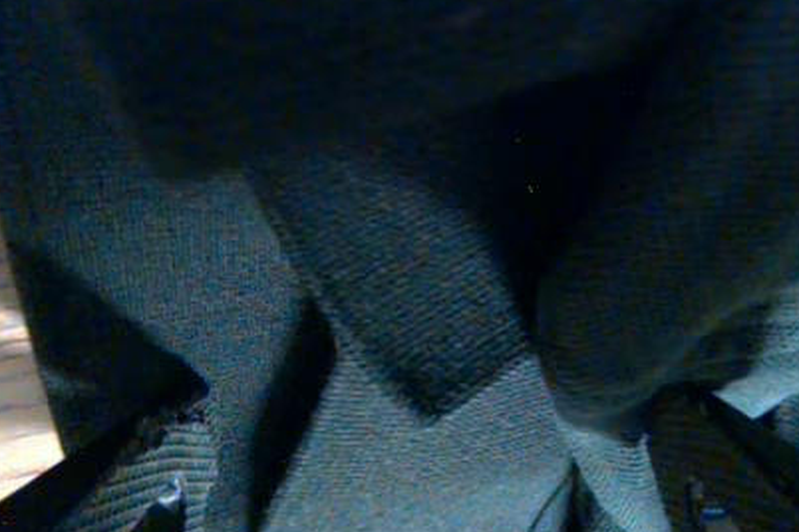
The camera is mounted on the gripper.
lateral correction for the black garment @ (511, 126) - right by 1.0 cm
